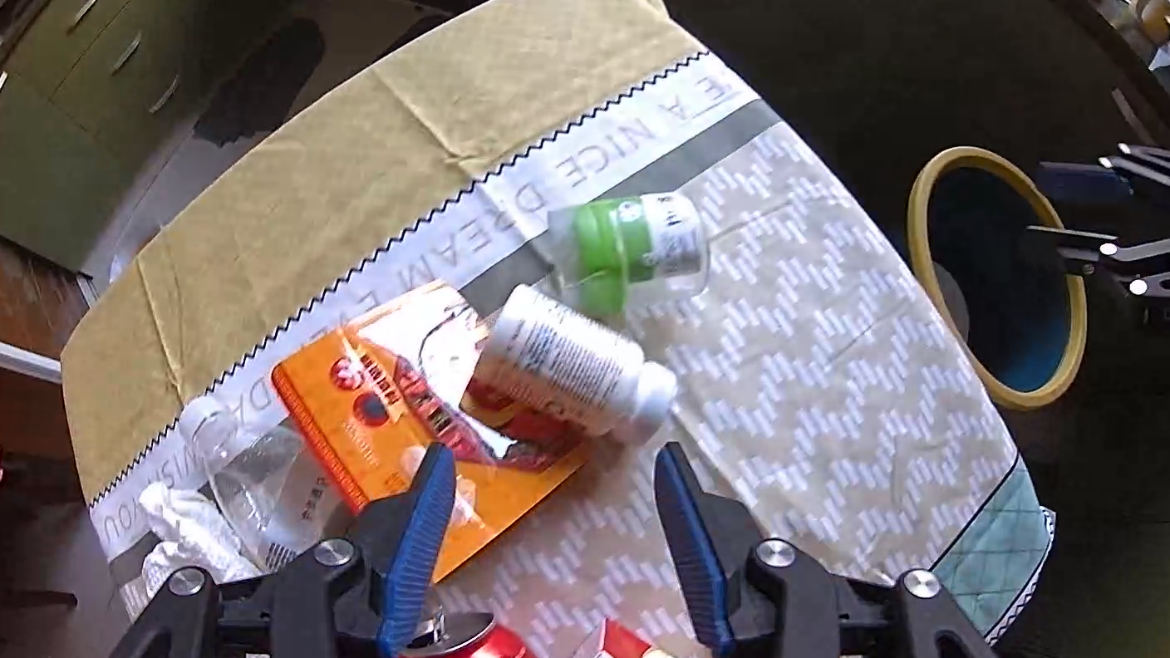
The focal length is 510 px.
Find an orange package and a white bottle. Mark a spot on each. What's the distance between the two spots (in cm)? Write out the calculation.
Orange package: at (380, 387), depth ≈ 21.6 cm
White bottle: at (556, 360), depth ≈ 20.6 cm
Gap across the image ≈ 7.8 cm
Depth gap = 21.6 - 20.6 = 1.0 cm
Distance = √(gap across the image² + depth gap²) = √(7.8² + 1.0²) = 7.9 cm
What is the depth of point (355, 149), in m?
0.307
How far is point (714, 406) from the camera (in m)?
0.247
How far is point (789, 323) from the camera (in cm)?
25.4
